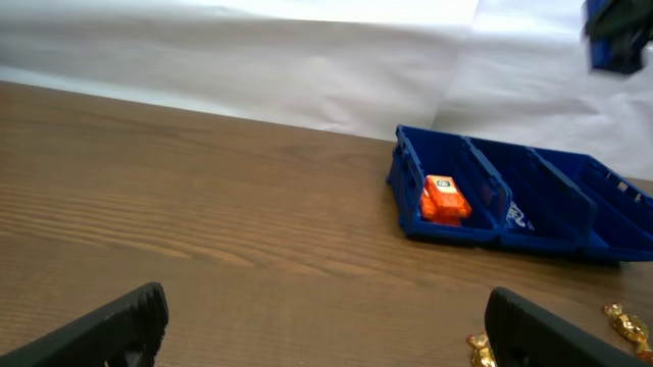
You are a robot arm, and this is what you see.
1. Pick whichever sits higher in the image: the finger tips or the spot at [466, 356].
The finger tips are higher in the image.
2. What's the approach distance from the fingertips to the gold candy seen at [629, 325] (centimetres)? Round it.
About 17cm, forward only.
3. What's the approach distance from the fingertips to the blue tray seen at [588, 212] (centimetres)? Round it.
About 26cm, forward only.
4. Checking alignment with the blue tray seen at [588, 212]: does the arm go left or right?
Confirmed: right.
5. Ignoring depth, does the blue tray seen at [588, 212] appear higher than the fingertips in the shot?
Yes.
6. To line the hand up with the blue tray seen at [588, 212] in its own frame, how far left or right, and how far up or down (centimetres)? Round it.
It's 28cm to the right and 12cm down in the gripper's frame.
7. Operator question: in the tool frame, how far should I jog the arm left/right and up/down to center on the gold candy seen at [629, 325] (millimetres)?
It's 286mm to the right and 188mm down.
